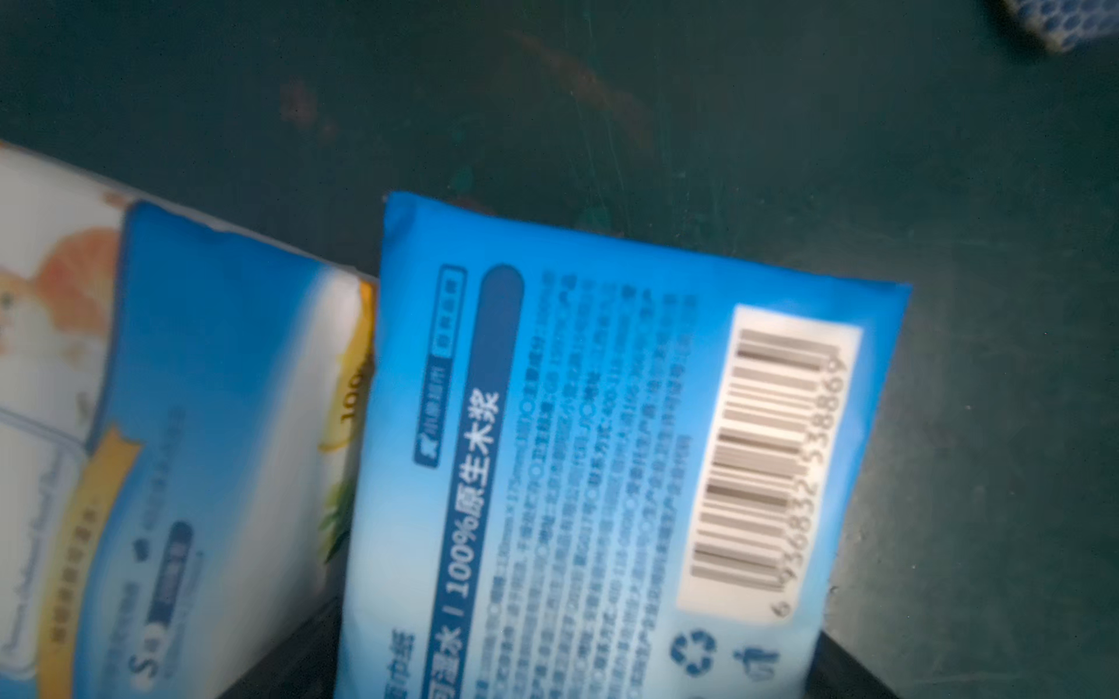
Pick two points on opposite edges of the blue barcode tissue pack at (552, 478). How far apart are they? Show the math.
Actual size ≈ 7.9 cm
Edge pixels: (367, 445), (840, 531)
Size in pixels = √((840 - 367)² + (531 - 445)²) = 481 px
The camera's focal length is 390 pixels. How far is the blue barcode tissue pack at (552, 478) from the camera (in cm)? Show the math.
Distance from the camera = focal length · actual size / size in pixels = 390 · 7.9 / 481 = 6.4 cm
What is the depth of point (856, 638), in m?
0.136
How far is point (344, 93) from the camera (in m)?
0.129
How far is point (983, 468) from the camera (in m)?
0.131
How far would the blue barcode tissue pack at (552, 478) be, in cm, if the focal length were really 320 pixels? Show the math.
Distance from the camera = focal length · actual size / size in pixels = 320 · 7.9 / 481 = 5.3 cm
